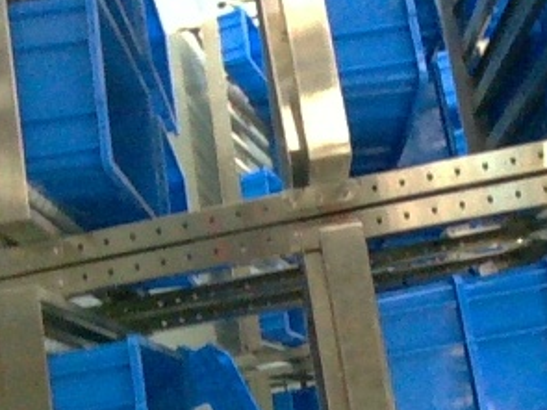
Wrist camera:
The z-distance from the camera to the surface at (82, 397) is 1242 millimeters.
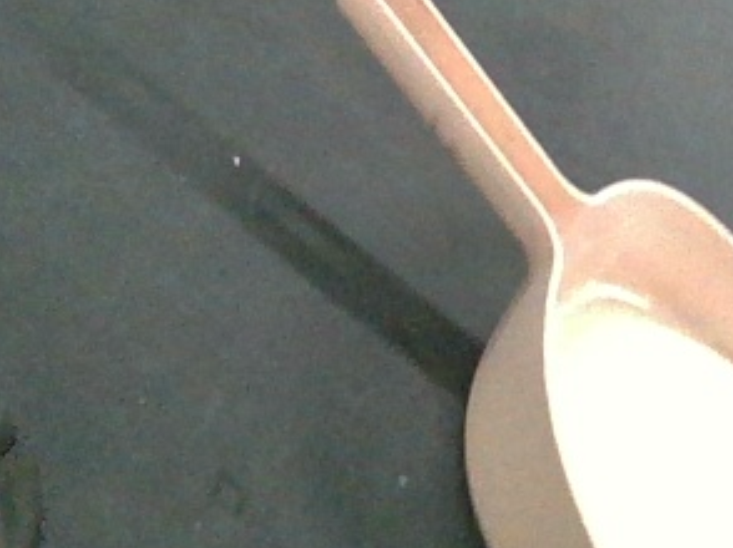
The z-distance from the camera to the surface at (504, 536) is 318 millimeters.
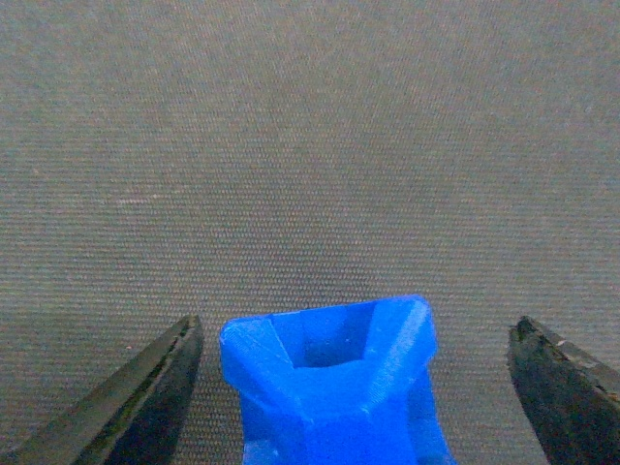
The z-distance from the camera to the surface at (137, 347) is 151 millimeters.
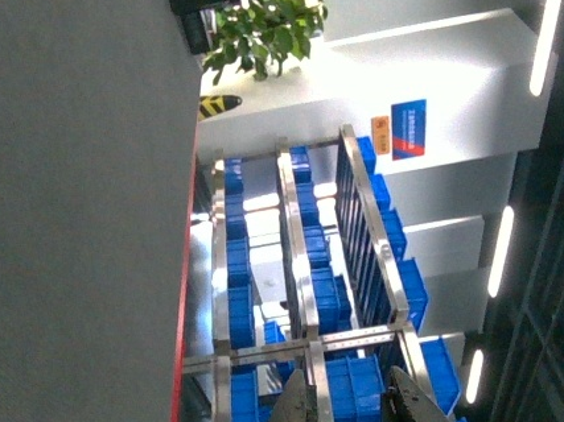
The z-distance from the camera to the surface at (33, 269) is 371 millimeters.
